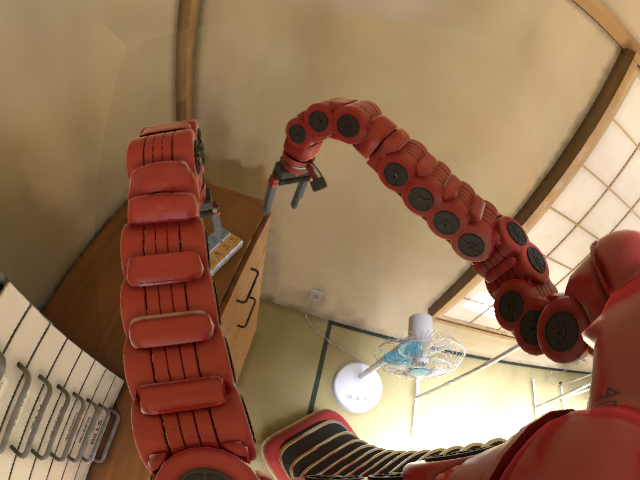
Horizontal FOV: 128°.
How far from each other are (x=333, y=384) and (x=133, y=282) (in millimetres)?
1531

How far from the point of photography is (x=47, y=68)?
1.031 feet

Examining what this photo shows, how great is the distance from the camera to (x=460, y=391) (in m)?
1.62

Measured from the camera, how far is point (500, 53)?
23.15 inches

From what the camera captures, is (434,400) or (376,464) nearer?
(376,464)

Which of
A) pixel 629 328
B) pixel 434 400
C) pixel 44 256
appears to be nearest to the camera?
pixel 629 328

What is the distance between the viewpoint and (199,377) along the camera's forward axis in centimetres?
19.2

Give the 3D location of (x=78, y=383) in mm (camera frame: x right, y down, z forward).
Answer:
(-388, 231, 302)

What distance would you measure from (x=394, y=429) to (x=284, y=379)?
72.2 cm

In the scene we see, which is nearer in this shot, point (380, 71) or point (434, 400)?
point (380, 71)

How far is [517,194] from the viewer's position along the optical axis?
0.90m

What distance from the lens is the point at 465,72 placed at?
66.5cm

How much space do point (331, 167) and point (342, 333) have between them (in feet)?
3.74

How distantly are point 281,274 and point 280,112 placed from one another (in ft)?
2.96

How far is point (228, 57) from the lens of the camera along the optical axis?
773mm

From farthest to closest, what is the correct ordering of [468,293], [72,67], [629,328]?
[468,293], [72,67], [629,328]

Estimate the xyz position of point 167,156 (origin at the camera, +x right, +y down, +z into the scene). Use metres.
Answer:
(-0.161, -0.088, 0.264)

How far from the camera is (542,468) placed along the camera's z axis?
0.206 feet

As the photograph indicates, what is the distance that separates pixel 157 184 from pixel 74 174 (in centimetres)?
55.5

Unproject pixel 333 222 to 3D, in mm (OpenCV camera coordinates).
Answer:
(57, -74, 1201)

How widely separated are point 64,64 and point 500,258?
0.94m

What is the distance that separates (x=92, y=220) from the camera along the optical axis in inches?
25.49
